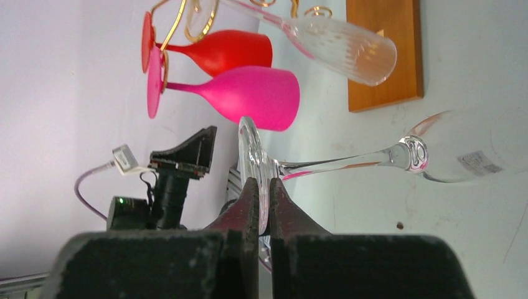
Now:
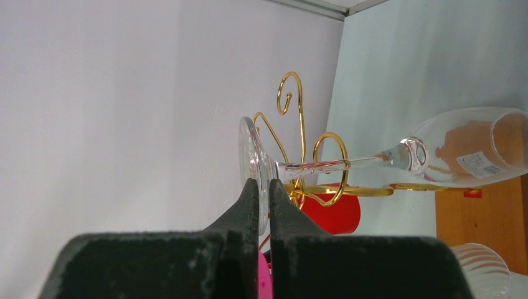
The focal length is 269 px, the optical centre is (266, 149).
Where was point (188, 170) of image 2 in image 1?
[101, 77]
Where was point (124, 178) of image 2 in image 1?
[13, 76]
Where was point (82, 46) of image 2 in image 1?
out of view
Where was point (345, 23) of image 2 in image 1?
out of view
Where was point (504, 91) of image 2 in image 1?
out of view
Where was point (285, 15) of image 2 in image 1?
out of view
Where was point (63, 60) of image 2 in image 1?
out of view
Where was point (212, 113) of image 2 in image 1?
[129, 13]
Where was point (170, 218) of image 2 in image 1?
[80, 132]
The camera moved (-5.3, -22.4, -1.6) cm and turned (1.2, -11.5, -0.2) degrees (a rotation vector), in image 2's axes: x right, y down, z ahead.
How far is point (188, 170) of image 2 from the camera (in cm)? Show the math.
Same point in image 1: (101, 77)
Lens distortion: small
Corrected for the turn = (101, 77) rotated by (-1.2, 11.5, 0.2) degrees = (169, 89)
Parallax in y = 89 − 170 = -81 px
Pixels from centre = 89 − 149 = -60 px
Depth = (focal length × move down − pixels from centre × move ahead) ÷ parallax = (269 × (-22.4) − (-60) × (-1.6)) ÷ (-81) = (-6025.6 − 96) ÷ (-81) = -6121.6 ÷ (-81) = 75.6 cm
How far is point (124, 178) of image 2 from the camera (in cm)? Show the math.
Same point in image 1: (13, 76)
Lens distortion: small
Corrected for the turn = (13, 76) rotated by (-1.2, 11.5, 0.2) degrees = (101, 91)
Parallax in y = 91 − 178 = -87 px
Pixels from centre = 91 − 149 = -58 px
Depth = (focal length × move down − pixels from centre × move ahead) ÷ parallax = (269 × (-22.4) − (-58) × (-1.6)) ÷ (-87) = (-6025.6 − 92.8) ÷ (-87) = -6118.4 ÷ (-87) = 70.3 cm
